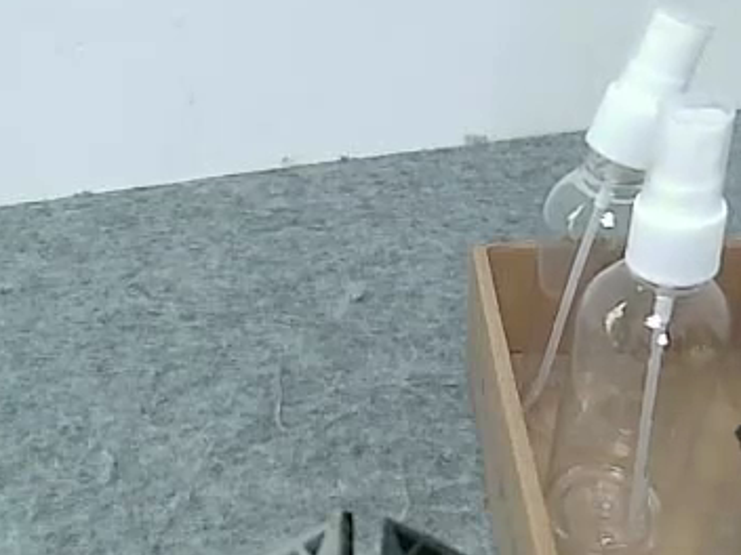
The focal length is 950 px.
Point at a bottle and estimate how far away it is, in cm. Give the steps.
Location: (653, 316)
Edges: (577, 318), (724, 346)
Size in pixels = √((724 − 577)² + (346 − 318)²) = 150 px
True size ≈ 4.0 cm
Distance from the camera = focal length × true size ÷ size in pixels = 950 × 4.0 ÷ 150 = 25.3 cm
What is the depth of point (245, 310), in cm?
38.9
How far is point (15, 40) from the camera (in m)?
0.399
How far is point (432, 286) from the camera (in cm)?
40.4
